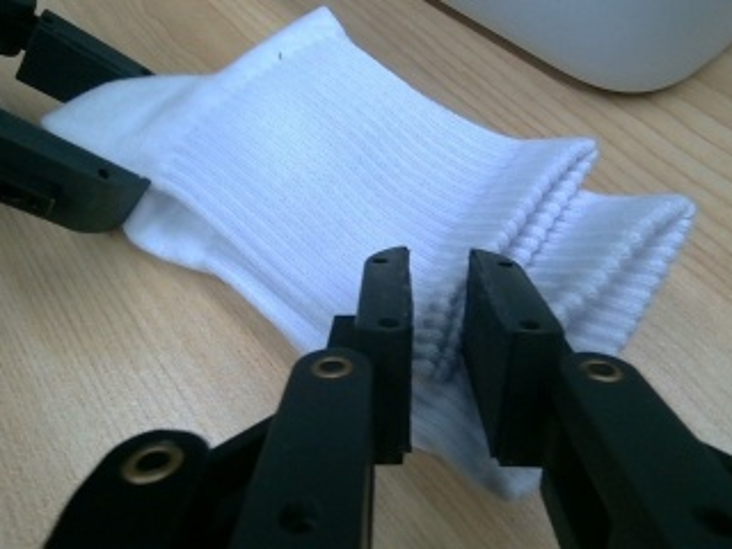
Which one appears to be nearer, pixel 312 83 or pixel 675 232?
pixel 675 232

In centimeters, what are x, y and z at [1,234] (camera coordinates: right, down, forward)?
(-11.5, -1.3, 16.3)

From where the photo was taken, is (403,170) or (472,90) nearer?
(403,170)

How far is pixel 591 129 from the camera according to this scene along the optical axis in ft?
0.519

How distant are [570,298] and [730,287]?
5.8cm

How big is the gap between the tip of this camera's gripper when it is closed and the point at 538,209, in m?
0.039

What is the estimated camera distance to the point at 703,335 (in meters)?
0.122

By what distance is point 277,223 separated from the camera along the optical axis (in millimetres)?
140

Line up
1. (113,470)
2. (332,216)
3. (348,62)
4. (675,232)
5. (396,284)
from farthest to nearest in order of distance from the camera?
(348,62)
(332,216)
(675,232)
(396,284)
(113,470)

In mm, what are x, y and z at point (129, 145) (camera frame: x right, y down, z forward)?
(-69, -38, 150)

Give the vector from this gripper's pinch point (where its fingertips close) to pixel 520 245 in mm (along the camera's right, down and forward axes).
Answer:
(22, -13, 8)

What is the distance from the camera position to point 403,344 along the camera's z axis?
0.240 feet

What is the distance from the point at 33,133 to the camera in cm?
12.3

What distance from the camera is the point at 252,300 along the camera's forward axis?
0.449 ft

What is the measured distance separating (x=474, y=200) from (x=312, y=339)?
0.183 feet

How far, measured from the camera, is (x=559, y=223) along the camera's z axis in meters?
0.126

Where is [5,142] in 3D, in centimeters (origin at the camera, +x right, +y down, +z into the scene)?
(-8.7, -3.2, 12.6)

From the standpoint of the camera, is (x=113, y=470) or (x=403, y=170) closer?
(x=113, y=470)

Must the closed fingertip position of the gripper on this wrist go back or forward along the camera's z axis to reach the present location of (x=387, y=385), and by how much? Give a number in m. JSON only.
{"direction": "back", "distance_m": 0.037}

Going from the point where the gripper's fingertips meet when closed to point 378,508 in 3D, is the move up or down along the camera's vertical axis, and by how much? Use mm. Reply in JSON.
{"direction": "down", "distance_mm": 47}

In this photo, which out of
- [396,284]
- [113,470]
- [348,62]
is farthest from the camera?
[348,62]

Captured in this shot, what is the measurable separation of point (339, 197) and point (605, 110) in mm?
96

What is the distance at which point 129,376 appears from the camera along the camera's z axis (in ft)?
0.443

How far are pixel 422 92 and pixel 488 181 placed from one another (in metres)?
0.057

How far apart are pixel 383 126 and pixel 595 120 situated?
0.071 meters

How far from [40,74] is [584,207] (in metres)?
0.175

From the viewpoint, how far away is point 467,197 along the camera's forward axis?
0.131 m
